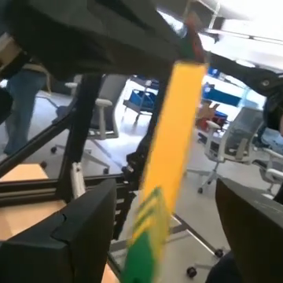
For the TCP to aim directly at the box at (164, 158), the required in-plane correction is 0.2 inches left and 1.0 inches up.
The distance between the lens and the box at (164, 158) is 3.0 inches.
